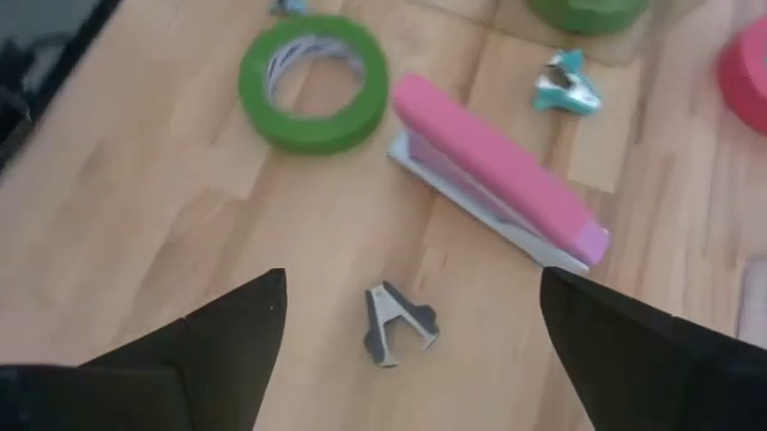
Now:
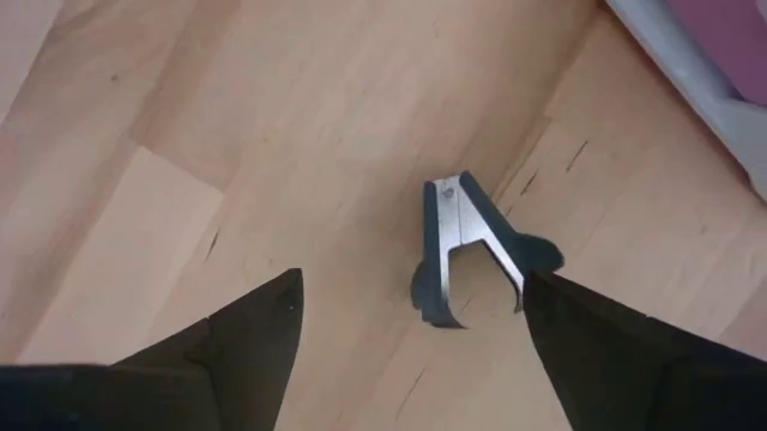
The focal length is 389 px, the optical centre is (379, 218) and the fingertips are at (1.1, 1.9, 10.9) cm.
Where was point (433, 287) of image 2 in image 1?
[378, 344]
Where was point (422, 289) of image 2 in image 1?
[371, 346]
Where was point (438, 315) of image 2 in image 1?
[382, 360]
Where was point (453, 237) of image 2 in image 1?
[385, 316]
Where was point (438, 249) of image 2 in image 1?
[377, 323]
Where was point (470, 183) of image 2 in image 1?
[388, 287]
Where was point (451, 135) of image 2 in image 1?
[375, 264]
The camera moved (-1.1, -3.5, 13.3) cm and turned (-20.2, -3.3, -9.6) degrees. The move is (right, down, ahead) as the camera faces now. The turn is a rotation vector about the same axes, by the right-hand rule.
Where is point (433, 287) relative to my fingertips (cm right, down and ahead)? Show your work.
Same point in image 1: (378, 344)
Lens distortion: small
Corrected for the turn = (378, 344) rotated by (20.2, 3.3, 9.6) degrees = (391, 203)
Parallax in y = 203 - 287 = -84 px
Pixels from centre = 203 - 218 = -15 px
Depth = (focal length * move down - pixels from centre * move ahead) / parallax = (389 * (-3.5) - (-15) * 13.3) / (-84) = (-1361.5 - (-199.5)) / (-84) = -1162 / (-84) = 13.8 cm
Right of the camera = (x - centre x) * depth / focal length = (433 - 379) * 13.8 / 389 = 1.9 cm
Down from the camera = (y - centre y) * depth / focal length = (287 - 218) * 13.8 / 389 = 2.4 cm
From the fingertips = (right, down, depth) - fingertips = (1.9, 2.4, 13.8) - (1.1, 1.9, 10.9) = (0.8, 0.5, 2.9) cm
Would closing now pinch that exact spot? no
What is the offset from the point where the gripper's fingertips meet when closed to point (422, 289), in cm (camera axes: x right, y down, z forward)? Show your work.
Same point in image 1: (371, 346)
Lens distortion: small
Corrected for the turn = (371, 346) rotated by (20.2, 3.3, 9.6) degrees = (384, 204)
Parallax in y = 204 - 289 = -85 px
Pixels from centre = 204 - 218 = -14 px
Depth = (focal length * move down - pixels from centre * move ahead) / parallax = (389 * (-3.5) - (-14) * 13.3) / (-85) = (-1361.5 - (-186.2)) / (-85) = -1175.3 / (-85) = 13.8 cm
Right of the camera = (x - centre x) * depth / focal length = (422 - 379) * 13.8 / 389 = 1.5 cm
Down from the camera = (y - centre y) * depth / focal length = (289 - 218) * 13.8 / 389 = 2.5 cm
From the fingertips = (right, down, depth) - fingertips = (1.5, 2.5, 13.8) - (1.1, 1.9, 10.9) = (0.4, 0.6, 2.9) cm
Would closing now pinch that exact spot? no
